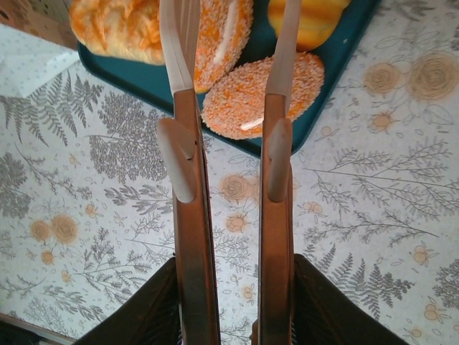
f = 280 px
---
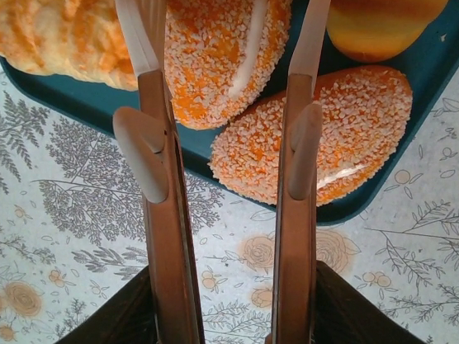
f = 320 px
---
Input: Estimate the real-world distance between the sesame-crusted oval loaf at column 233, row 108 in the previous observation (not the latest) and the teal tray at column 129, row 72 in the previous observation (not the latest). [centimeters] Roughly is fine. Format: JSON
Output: {"value_cm": 15}
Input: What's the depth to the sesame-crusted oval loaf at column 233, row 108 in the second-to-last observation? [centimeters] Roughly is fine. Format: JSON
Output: {"value_cm": 23}
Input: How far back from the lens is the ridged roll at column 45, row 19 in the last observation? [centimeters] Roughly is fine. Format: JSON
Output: {"value_cm": 16}
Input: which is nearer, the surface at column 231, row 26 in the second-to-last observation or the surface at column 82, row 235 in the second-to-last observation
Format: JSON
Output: {"value": "surface at column 231, row 26 in the second-to-last observation"}
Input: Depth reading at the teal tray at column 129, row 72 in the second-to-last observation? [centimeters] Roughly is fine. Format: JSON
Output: {"value_cm": 30}
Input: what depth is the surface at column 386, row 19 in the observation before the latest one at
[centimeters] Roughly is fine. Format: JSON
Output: {"value_cm": 24}
